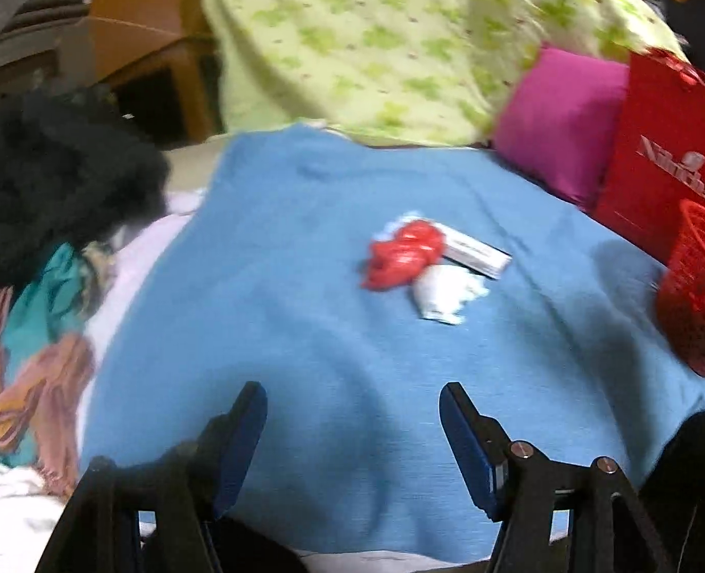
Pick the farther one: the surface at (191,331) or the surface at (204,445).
Between the surface at (191,331) and the surface at (204,445), the more distant from the lens is the surface at (191,331).

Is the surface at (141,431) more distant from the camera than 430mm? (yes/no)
No

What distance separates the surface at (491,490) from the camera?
Along the camera's viewing axis, the surface at (491,490) is 63mm out.

